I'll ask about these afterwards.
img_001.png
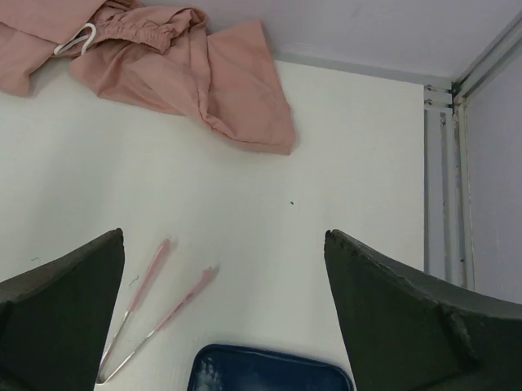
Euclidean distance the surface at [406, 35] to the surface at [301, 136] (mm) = 225
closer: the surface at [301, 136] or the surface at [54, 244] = surface at [54, 244]
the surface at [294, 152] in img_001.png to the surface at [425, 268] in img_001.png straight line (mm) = 234
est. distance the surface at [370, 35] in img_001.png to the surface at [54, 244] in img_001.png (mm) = 557
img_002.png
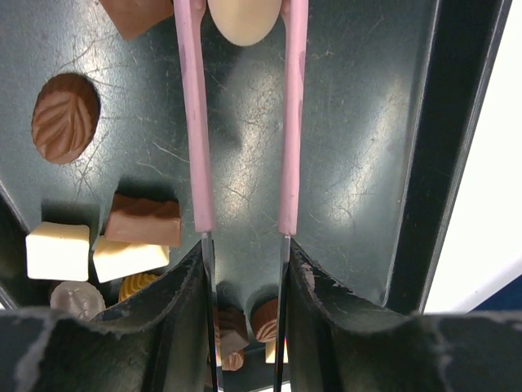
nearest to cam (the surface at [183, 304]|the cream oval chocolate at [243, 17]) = surface at [183, 304]
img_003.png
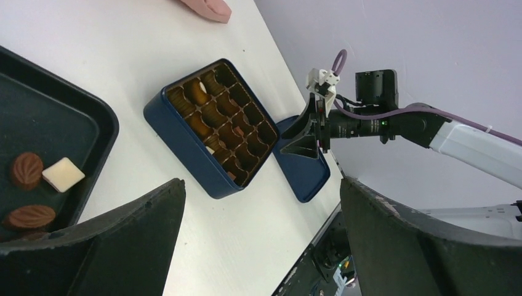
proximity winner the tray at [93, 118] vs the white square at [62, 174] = white square
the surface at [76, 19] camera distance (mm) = 357
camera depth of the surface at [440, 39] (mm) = 651
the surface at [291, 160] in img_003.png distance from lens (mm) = 616
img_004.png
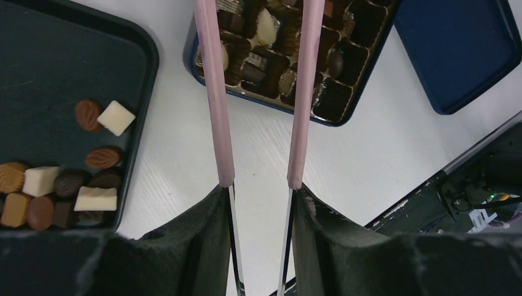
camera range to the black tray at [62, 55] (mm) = 274
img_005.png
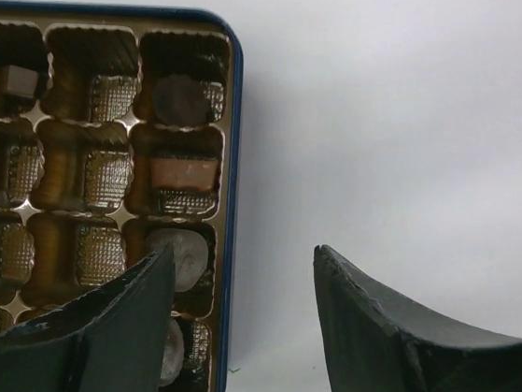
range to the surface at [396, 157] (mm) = 234
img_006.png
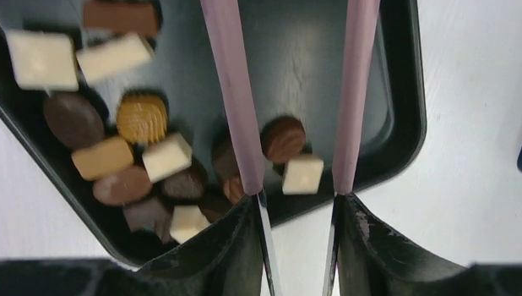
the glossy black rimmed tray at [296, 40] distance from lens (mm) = 236
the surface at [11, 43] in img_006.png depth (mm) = 194
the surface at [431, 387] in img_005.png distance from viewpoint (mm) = 54
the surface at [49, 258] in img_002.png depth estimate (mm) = 164
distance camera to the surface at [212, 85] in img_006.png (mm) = 240
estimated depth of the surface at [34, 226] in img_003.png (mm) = 240
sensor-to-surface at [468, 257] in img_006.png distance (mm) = 387
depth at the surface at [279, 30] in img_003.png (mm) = 863
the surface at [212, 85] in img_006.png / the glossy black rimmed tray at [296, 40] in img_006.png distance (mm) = 62
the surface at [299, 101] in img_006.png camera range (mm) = 257
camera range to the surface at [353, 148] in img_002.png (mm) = 192
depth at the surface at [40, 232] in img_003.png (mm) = 246
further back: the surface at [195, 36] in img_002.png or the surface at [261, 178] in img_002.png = surface at [261, 178] in img_002.png
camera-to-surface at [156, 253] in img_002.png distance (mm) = 175
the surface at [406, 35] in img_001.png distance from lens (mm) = 557
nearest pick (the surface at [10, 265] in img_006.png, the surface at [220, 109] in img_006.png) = surface at [10, 265] in img_006.png
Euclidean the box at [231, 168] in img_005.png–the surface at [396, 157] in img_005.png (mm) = 109
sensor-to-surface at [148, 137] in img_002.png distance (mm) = 162
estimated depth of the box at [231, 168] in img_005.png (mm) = 174
